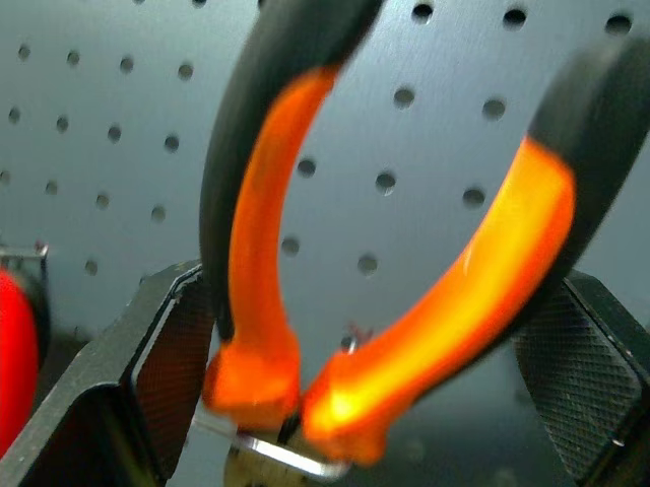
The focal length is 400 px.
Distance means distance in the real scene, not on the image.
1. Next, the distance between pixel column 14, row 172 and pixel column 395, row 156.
0.145 m
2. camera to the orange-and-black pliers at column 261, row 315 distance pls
0.063 m
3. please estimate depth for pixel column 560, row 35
0.106 m
